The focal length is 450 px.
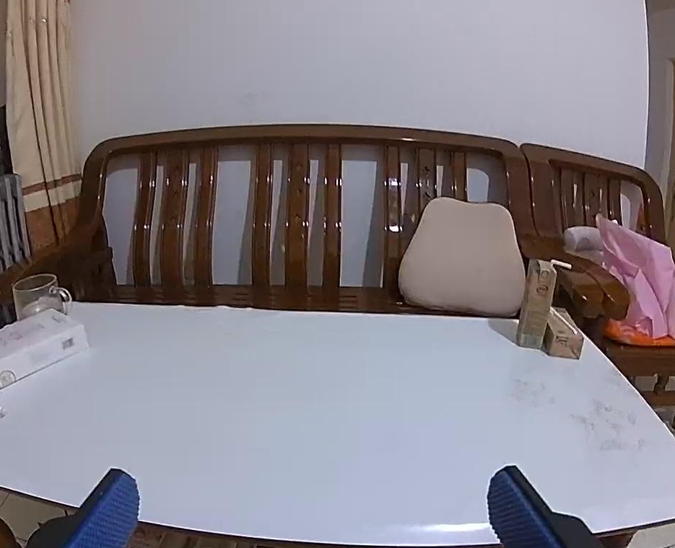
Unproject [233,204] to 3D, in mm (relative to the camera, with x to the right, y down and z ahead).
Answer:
(-390, -272, 1643)

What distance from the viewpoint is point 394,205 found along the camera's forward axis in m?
1.594

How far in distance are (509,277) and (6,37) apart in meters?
1.895

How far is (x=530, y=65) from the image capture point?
1.519m

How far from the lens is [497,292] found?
134.1cm

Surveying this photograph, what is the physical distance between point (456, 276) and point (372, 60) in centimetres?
86.5

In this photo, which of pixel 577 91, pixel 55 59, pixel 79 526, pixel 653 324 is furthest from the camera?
pixel 577 91

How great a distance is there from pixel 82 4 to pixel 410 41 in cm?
134.1

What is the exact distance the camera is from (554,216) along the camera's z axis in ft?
4.909

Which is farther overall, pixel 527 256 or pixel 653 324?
pixel 527 256

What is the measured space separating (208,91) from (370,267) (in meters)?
0.922

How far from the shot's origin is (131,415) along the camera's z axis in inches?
17.90

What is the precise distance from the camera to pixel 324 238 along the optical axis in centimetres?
157.3

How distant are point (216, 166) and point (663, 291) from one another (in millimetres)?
1614

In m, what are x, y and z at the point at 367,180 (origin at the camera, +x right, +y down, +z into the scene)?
(0.112, -0.352, 1.636)

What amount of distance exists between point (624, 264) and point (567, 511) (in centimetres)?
114.4

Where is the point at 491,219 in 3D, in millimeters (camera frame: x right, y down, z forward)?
(519, -196, 1436)

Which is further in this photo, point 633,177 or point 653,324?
point 633,177

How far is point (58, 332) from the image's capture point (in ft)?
1.852

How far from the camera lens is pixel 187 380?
1.764 feet

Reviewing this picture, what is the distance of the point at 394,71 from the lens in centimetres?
154.5

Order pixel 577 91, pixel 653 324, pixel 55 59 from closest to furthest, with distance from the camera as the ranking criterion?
pixel 653 324, pixel 55 59, pixel 577 91

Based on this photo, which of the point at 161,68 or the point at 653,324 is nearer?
the point at 653,324
